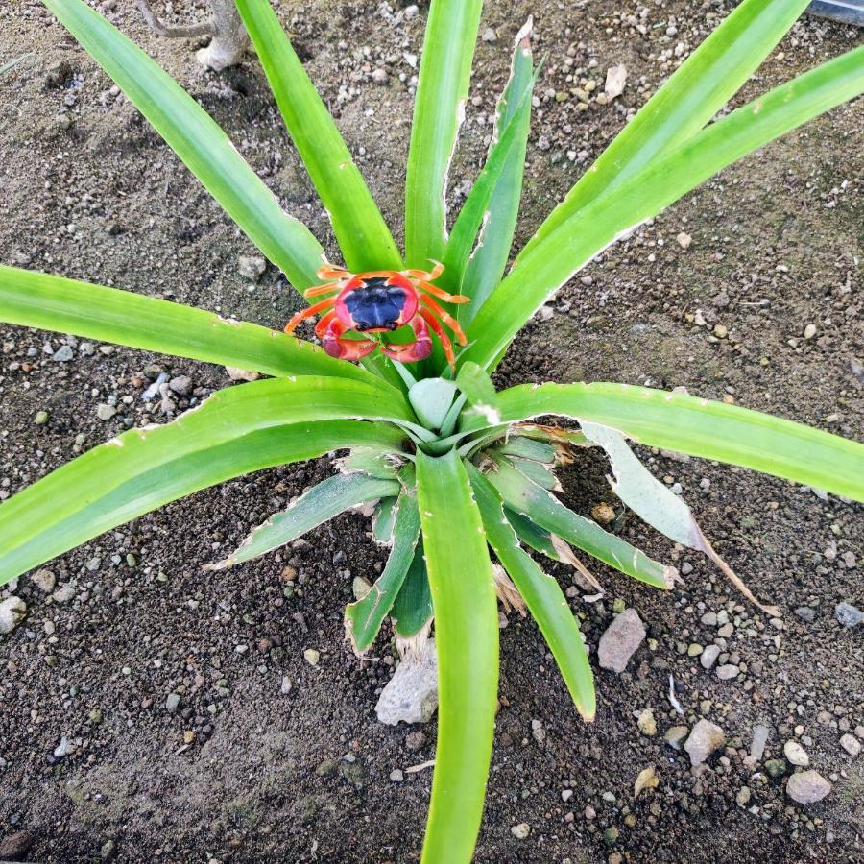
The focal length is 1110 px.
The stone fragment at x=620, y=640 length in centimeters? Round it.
6

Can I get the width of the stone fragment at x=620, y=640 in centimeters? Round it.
3

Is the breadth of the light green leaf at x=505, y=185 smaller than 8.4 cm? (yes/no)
yes

